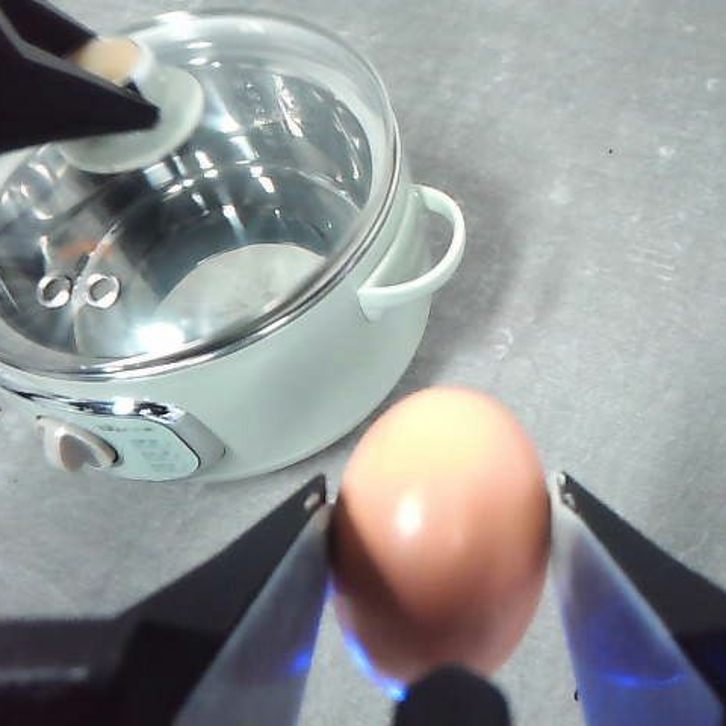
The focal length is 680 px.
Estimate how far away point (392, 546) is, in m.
0.108
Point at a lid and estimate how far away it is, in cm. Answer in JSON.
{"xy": [74, 288], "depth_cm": 28.9}
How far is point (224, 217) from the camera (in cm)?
45.5
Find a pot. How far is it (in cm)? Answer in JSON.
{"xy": [198, 310], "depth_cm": 43.0}
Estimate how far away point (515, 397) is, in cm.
41.4
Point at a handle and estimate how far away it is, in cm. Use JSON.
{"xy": [377, 298], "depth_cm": 31.6}
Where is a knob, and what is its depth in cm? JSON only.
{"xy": [71, 446], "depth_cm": 31.8}
